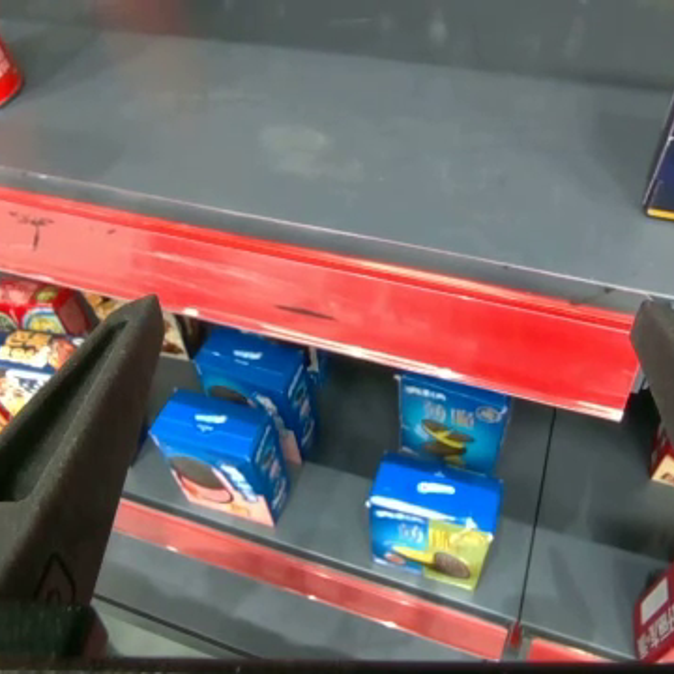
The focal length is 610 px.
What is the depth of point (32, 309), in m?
0.60
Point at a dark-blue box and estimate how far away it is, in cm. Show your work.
Position in the image: (433, 502)
Endpoints: (370, 500), (494, 537)
Apparent span = sqrt((494 - 370)**2 + (537 - 500)**2) = 129 px
True span ~ 10.2 cm
Depth = focal length * true span / apparent span = 610 * 10.2 / 129 = 48.2 cm
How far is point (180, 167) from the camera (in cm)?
29.5
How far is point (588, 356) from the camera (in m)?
0.24
